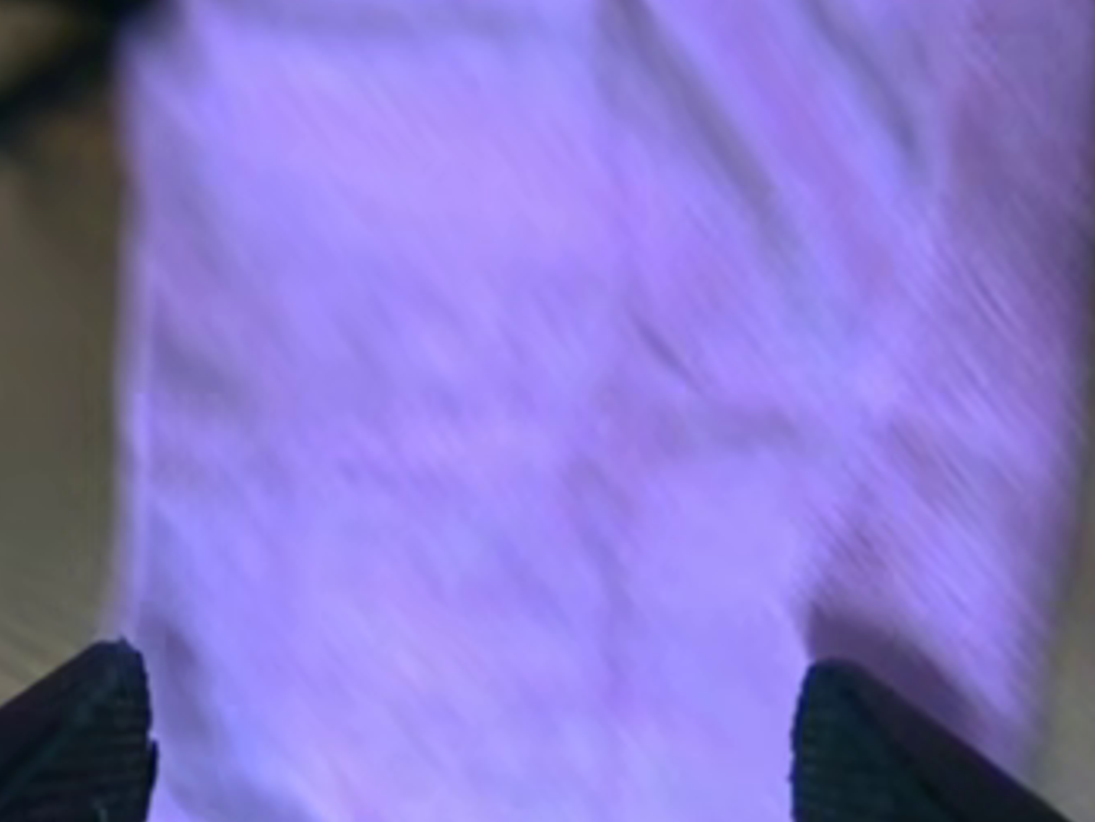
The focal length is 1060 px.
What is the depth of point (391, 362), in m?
0.300
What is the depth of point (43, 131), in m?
0.371
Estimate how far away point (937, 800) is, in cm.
6.8
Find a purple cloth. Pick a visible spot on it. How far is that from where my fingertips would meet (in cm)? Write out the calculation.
Where the fingertips would meet: pixel (466, 736), depth ≈ 9.5 cm
Purple cloth: pixel (618, 105), depth ≈ 27.9 cm
Ahead = object depth − fingertip depth = 27.9 − 9.5 = 18.4 cm
Right of the fingertips ≈ 4.0 cm
Down from the fingertips ≈ -9.9 cm
Straight-line distance = √(ahead² + right² + down²) = √(18.4² + 4.0² + (-9.9)²) = 21.3 cm
